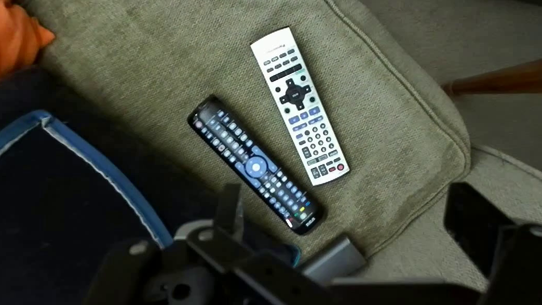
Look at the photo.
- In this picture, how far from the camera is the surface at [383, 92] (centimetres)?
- 46.7 centimetres
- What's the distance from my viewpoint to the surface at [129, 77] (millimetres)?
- 478 millimetres
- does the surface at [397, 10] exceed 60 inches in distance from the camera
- No
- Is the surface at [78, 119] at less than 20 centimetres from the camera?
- No
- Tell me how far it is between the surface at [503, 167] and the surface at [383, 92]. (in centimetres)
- 16.7 centimetres
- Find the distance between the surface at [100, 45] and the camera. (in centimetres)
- 47.8 centimetres
